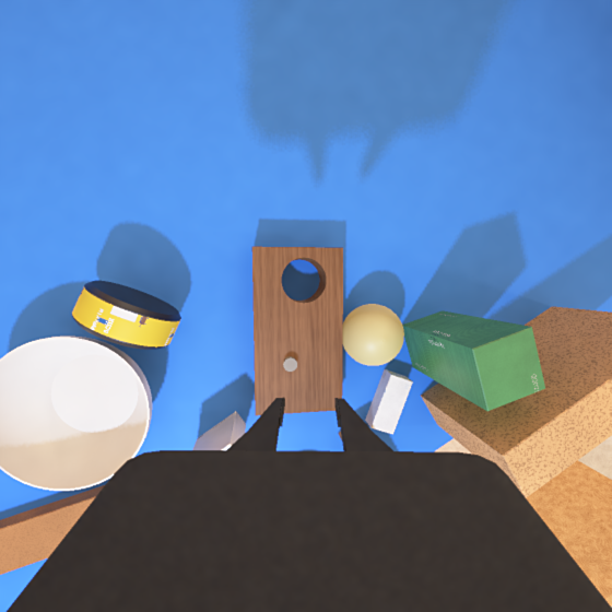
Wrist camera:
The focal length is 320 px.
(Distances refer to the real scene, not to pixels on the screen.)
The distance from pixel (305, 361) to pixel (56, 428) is 10 inches.
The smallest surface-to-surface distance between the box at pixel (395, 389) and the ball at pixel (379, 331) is 1 inch.
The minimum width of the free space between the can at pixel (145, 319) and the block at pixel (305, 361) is 3 inches.
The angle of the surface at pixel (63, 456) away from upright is 32 degrees.
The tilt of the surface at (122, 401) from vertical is 90 degrees.
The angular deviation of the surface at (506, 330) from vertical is 2 degrees.
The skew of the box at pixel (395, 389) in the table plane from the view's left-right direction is 70 degrees.
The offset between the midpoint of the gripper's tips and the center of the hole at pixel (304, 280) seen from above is 3 inches.
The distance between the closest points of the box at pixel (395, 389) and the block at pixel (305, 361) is 2 inches.
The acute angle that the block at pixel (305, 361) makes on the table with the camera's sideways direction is 90 degrees.
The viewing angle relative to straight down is 10 degrees.
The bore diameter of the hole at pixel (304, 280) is 2 inches.
